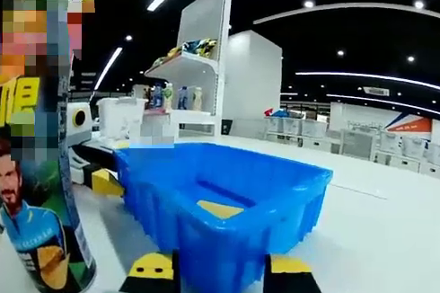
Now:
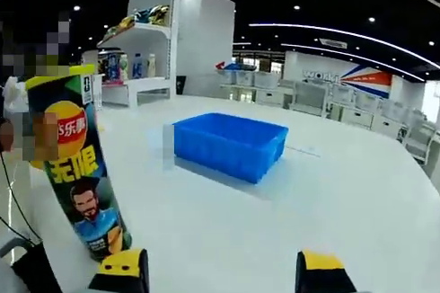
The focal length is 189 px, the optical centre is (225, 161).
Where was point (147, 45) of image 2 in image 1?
[194, 78]
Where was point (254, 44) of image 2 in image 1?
[301, 95]
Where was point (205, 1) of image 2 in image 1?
[252, 45]
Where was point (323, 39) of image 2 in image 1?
[366, 88]
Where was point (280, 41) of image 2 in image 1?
[326, 92]
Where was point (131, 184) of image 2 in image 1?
hidden
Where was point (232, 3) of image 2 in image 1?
[278, 48]
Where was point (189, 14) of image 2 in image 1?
[238, 58]
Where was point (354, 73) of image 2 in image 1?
[397, 122]
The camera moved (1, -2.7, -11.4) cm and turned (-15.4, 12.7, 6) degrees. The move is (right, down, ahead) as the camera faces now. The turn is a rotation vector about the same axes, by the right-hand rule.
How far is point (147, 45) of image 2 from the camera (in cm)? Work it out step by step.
Match in image 1: (194, 78)
Lens distortion: too large to triangulate
Estimated depth ≈ 113.8 cm
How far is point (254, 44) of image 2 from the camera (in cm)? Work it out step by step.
Match in image 1: (301, 95)
Lens distortion: too large to triangulate
Estimated depth ≈ 506.3 cm
